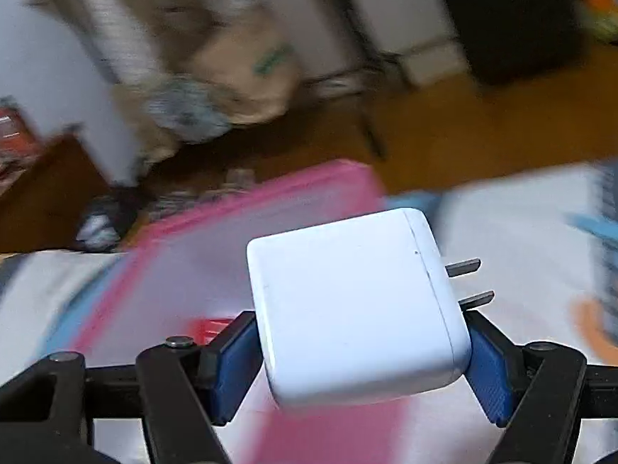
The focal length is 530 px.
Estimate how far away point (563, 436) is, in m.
0.064
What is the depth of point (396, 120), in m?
1.609
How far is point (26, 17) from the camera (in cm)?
151.4
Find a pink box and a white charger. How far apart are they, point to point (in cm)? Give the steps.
Pink box: pixel (251, 223), depth ≈ 38.0 cm
White charger: pixel (356, 308), depth ≈ 12.2 cm
Difference across the image ≈ 7.8 cm
Depth difference = 38.0 − 12.2 = 25.8 cm
Straight-line distance = √(difference across the image² + depth difference²) = √(7.8² + 25.8²) = 27.0 cm
